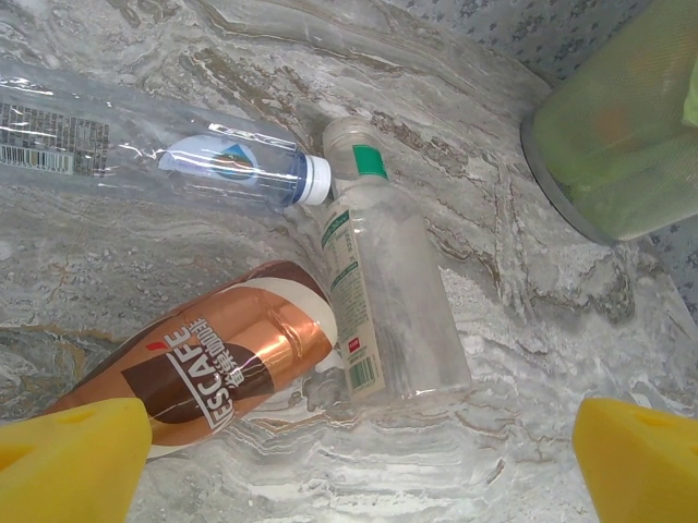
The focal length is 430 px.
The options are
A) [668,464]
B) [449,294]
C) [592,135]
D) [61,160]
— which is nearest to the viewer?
[668,464]

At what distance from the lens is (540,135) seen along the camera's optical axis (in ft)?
1.708

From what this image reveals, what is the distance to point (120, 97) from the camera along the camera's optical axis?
0.208m

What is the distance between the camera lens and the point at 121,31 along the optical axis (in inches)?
11.38

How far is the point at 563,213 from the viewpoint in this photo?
1.671 ft

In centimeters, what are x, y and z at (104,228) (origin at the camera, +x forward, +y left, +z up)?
(23.0, 13.5, 1.8)

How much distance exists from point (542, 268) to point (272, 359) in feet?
1.122

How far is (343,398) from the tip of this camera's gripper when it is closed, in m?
0.176

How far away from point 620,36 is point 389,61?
0.253 m

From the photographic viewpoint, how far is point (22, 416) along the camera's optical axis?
180mm

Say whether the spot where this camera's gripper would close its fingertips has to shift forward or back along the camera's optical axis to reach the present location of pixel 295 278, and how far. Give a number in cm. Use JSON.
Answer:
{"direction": "forward", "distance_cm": 11.2}

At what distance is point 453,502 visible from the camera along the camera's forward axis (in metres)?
0.271

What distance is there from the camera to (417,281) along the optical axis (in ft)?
0.809

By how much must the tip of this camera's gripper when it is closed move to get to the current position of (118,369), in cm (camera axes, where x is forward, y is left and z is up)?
(7.4, 9.4, -0.7)

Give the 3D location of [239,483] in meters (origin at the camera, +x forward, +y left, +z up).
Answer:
(0.212, 0.057, -0.111)

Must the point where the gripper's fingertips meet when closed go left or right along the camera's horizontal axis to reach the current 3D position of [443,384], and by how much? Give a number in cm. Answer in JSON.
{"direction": "right", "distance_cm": 4.5}

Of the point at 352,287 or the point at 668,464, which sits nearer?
the point at 668,464

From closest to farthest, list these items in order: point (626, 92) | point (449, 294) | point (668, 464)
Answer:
point (668, 464) < point (449, 294) < point (626, 92)

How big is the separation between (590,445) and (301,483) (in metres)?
0.179

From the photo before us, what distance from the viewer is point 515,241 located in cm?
43.5

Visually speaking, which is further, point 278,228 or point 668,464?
point 278,228

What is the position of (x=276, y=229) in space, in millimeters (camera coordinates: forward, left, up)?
(289, 52, 22)

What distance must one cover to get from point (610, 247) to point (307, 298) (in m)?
0.490

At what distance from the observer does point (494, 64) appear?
596 mm

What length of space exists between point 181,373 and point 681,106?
0.468 m

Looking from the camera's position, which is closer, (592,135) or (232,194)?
(232,194)

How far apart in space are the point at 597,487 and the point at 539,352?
318 mm
